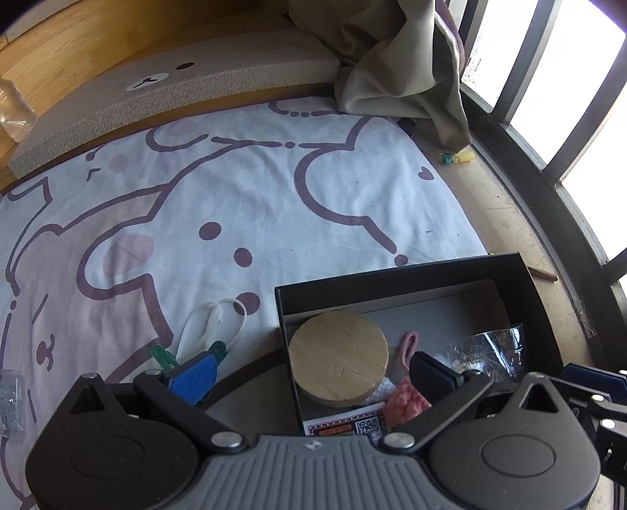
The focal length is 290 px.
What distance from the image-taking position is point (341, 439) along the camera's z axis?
0.201 ft

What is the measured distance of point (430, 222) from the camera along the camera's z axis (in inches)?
11.17

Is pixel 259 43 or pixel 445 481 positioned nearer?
pixel 445 481

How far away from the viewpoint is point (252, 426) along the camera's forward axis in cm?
18.6

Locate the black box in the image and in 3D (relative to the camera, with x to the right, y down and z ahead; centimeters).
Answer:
[404, 271], at (5.8, -1.0, 17.8)

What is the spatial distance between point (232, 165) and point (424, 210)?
21.6 centimetres

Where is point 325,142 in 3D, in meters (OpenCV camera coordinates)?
(0.015, -0.174, 0.325)

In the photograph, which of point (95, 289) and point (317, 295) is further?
point (95, 289)

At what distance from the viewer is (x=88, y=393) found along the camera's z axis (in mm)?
71

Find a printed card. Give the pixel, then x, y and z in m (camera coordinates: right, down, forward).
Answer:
[347, 426], at (0.022, 0.091, 0.174)

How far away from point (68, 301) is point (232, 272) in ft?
0.575

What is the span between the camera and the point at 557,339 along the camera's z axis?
29.4cm

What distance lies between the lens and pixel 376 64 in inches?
12.66

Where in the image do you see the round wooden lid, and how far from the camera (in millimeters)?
(340, 359), 185 millimeters

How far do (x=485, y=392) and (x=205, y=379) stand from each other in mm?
111

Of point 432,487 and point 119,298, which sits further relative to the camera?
point 119,298

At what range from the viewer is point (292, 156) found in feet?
1.012

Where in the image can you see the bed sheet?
(235, 188)

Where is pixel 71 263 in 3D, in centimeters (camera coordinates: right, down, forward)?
(-25.4, -2.4, 22.9)

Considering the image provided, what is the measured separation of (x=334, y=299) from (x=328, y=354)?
0.036 meters

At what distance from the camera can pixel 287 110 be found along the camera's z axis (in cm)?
35.6
